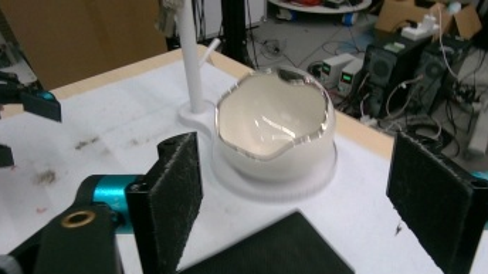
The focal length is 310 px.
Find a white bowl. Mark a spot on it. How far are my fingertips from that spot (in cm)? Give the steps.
Where the fingertips would meet: pixel (295, 187), depth ≈ 11.2 cm
White bowl: pixel (275, 117), depth ≈ 39.5 cm
Forward = object depth - fingertip depth = 39.5 - 11.2 = 28.3 cm
Right of the fingertips ≈ -0.2 cm
Down from the fingertips ≈ -7.4 cm
Straight-line distance = sqrt(forward^2 + right^2 + down^2) = sqrt(28.3^2 + (-0.2)^2 + (-7.4)^2) = 29.3 cm
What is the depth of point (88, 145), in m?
0.424
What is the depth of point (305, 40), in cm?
244.9
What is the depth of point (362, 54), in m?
2.265
